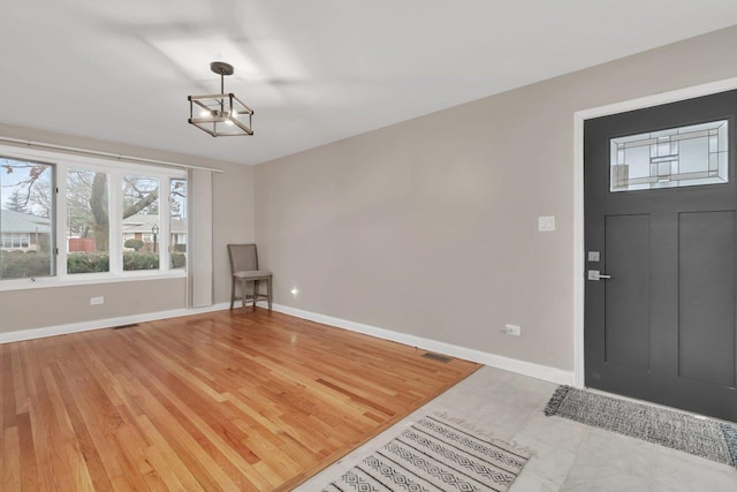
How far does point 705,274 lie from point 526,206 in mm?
1245

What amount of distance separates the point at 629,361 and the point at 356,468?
2.19 metres

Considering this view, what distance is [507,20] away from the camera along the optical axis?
6.81 feet

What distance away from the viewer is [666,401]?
2.35m

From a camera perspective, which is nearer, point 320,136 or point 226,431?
point 226,431

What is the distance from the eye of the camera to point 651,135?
7.94 ft

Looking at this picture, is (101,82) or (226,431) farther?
(101,82)

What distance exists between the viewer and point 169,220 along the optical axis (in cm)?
511

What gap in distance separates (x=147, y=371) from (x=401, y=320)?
101 inches

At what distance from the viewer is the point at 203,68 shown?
261 cm

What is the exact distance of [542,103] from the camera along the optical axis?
2.85m

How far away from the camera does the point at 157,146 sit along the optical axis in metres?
4.78

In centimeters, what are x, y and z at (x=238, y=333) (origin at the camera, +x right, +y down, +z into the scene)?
(-167, 113, 424)

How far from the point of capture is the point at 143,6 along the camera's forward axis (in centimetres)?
192

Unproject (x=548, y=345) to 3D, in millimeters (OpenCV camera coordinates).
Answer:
(1545, 849, 2826)

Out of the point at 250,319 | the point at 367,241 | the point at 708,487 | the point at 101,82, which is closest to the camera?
the point at 708,487

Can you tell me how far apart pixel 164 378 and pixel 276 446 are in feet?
5.09

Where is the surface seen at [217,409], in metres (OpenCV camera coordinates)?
(-1.08, 1.17, 2.36)

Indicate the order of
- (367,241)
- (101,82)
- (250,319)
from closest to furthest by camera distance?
(101,82) < (367,241) < (250,319)

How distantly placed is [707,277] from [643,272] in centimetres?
34

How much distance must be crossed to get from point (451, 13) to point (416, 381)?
271 cm

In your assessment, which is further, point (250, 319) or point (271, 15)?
point (250, 319)

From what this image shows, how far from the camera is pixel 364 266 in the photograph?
4230 millimetres
